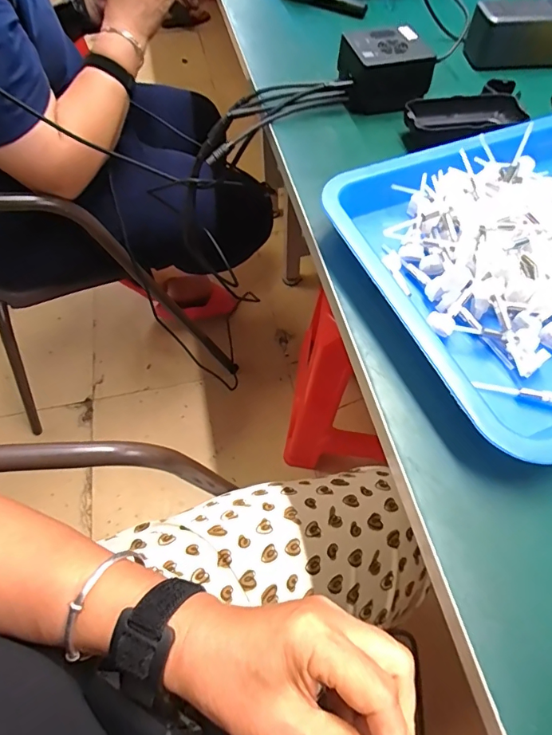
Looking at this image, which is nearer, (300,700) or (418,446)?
(300,700)

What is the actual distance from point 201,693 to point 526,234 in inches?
13.51

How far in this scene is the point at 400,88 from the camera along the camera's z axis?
17.71 inches

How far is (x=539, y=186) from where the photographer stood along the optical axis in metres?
0.336

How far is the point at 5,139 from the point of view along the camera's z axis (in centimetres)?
55.8

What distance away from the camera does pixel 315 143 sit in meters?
0.441

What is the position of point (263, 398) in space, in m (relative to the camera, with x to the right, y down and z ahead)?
(-0.032, 0.081, 1.142)

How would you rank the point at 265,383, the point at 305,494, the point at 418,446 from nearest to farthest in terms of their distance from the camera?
1. the point at 418,446
2. the point at 305,494
3. the point at 265,383

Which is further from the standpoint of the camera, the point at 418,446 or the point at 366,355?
the point at 366,355

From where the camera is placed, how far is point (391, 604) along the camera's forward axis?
466mm

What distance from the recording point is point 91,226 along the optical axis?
2.259ft

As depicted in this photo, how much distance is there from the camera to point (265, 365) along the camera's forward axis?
1206 mm

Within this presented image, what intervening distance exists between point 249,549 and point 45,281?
0.653 m

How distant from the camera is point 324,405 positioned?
82.3 cm

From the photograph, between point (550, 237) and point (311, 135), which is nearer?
point (550, 237)

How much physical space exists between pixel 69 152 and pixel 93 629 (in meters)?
0.582

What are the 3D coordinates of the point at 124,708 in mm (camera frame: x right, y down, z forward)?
(-86, 194, 252)

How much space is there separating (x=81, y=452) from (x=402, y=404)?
0.289 metres

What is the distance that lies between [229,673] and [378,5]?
76.2 cm

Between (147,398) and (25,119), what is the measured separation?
714 mm

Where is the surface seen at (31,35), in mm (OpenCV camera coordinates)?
(-300, -407, 544)

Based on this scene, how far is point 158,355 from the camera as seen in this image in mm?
1208

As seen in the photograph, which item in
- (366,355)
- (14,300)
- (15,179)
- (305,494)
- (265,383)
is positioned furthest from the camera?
(265,383)
